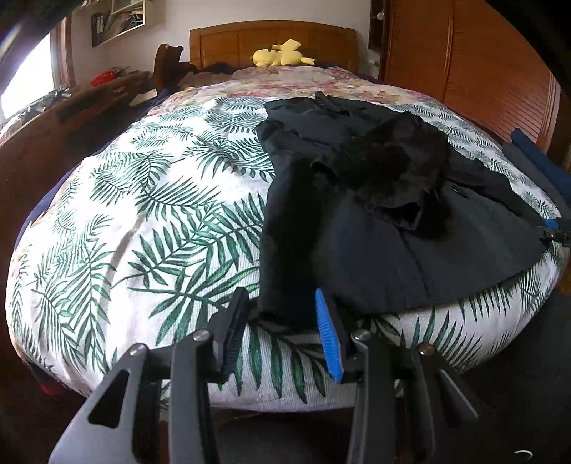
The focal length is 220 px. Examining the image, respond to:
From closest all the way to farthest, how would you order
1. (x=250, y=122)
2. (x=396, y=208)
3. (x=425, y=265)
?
(x=425, y=265) → (x=396, y=208) → (x=250, y=122)

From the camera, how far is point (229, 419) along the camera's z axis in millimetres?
97

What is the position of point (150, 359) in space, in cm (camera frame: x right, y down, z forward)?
(-5.0, 4.6, 6.2)

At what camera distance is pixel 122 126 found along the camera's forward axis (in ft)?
3.316

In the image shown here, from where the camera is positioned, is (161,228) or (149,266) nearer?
(149,266)

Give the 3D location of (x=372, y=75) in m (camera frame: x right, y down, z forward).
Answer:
(0.847, -1.536, 1.528)

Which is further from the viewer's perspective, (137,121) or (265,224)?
(137,121)

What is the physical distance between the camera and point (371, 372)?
0.185 feet

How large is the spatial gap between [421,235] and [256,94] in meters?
0.783

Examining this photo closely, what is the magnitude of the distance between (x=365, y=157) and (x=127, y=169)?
1.085 ft

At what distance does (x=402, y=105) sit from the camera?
0.678 meters

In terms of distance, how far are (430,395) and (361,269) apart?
0.329 ft

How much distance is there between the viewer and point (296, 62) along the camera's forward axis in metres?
1.295

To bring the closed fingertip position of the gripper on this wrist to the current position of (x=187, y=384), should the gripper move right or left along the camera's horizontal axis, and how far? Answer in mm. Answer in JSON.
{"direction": "left", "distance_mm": 28}

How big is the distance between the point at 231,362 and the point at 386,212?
0.522 ft

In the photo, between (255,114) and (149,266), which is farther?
(255,114)

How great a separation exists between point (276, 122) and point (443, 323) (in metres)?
0.377

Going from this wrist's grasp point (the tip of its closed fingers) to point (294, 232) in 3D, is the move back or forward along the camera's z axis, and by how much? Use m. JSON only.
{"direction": "forward", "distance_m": 0.022}

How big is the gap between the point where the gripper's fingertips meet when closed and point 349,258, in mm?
51

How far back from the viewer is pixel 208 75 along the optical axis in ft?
3.869

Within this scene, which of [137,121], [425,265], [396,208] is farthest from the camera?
[137,121]

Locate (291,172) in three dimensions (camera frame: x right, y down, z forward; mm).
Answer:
(7, -57, 187)

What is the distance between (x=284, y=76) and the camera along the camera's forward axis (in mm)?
1177

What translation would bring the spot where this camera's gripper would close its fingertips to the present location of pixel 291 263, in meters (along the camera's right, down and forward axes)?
(0.006, -0.018, 0.008)

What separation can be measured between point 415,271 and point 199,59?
2062 mm

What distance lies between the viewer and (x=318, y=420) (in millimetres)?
98

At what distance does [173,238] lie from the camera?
17.1cm
